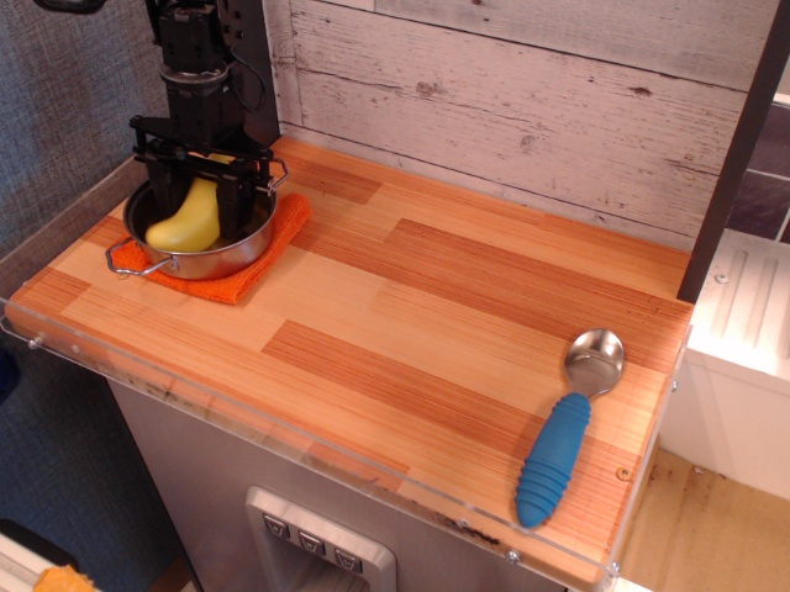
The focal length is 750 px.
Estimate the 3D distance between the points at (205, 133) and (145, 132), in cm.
5.9
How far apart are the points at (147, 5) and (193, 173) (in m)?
0.109
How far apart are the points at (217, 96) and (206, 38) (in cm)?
4.0
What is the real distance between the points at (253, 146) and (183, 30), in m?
0.080
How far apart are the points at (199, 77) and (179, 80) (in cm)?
1.2
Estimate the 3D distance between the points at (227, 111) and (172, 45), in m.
0.056
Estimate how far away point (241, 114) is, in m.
0.496
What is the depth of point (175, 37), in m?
0.434
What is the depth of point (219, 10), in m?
0.423
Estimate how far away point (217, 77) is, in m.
0.447
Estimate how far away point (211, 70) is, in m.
0.447
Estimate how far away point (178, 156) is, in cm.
49.6
